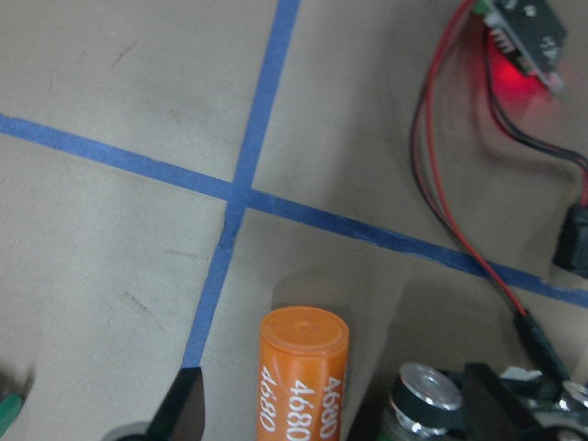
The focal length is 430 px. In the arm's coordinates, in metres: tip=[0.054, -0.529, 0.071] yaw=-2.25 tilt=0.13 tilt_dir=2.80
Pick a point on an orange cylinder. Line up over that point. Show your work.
Orange cylinder: pixel (303, 339)
Spot straight below the gripper: (313, 290)
Error right in the picture ≈ -0.007 m
Error up in the picture ≈ -0.010 m
Picture right, in the arm's axes = (cos(yaw), sin(yaw)) = (cos(-2.25), sin(-2.25)) = (-0.628, -0.778)
Picture up, in the arm's axes = (-sin(yaw), cos(yaw)) = (0.778, -0.628)
Move = error right * picture right + error up * picture up = -0.007 * (-0.628, -0.778) + (-0.010) * (0.778, -0.628) = (-0.003, 0.012) m
Target = tip + move = (0.054, -0.529) + (-0.003, 0.012) = (0.051, -0.517) m
Distance to move = sqrt((-0.003)^2 + 0.012^2) = 0.012 m
Lined up to begin with (within 0.02 m)? 0.012 < 0.02, so yes
